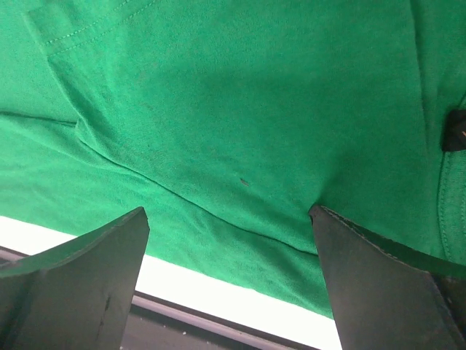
* **gripper advance to level with the green cloth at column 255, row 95:** 40mm
* **the small black label forward offset from fingertips along the approach axis:** 10mm
* **hand lateral shift for the green cloth:** 12mm to the right
